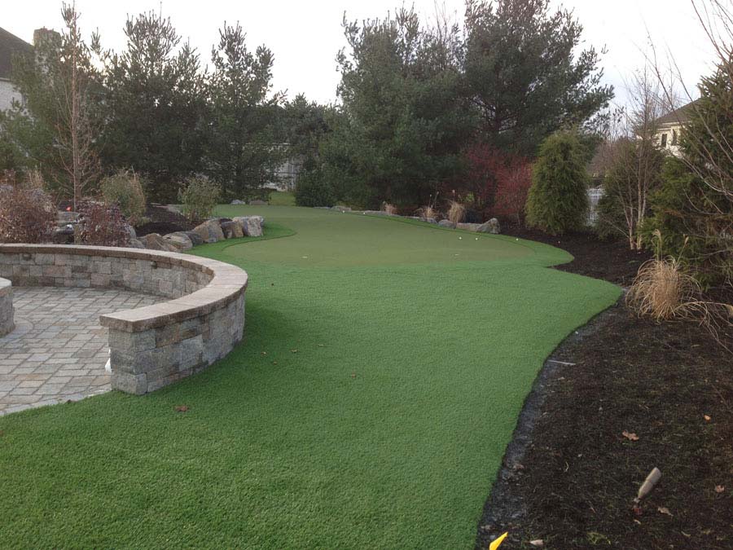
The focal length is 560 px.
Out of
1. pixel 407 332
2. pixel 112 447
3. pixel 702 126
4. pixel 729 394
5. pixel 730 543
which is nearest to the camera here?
pixel 730 543

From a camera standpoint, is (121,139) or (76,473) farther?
(121,139)

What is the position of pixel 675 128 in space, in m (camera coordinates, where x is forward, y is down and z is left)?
(9.17, -2.40, -5.05)

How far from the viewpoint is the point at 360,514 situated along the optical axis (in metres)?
2.70

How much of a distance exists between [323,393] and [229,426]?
0.78 meters

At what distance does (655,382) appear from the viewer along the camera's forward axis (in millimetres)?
4270

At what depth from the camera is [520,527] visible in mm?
2719

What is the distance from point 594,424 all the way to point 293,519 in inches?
84.4

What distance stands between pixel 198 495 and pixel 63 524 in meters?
0.58

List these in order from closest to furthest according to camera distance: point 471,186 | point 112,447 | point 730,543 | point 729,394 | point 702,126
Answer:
point 730,543 < point 112,447 < point 729,394 < point 702,126 < point 471,186

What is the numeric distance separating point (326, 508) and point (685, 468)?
6.44 feet

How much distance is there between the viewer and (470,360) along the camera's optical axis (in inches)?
189

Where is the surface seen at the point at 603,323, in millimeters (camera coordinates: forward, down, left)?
(6270, 546, -2654)

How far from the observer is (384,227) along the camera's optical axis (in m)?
15.5

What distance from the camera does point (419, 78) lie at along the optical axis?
64.4ft

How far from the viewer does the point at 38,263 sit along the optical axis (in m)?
7.09

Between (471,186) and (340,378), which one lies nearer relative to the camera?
(340,378)

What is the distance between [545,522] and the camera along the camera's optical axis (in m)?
2.72

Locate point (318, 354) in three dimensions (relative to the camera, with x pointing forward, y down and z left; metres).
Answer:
(4.77, 0.67, 0.41)

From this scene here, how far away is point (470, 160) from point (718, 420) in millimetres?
14973

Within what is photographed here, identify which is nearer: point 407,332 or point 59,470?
point 59,470

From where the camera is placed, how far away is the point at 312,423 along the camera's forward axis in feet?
11.7

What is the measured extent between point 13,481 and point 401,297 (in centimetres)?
473
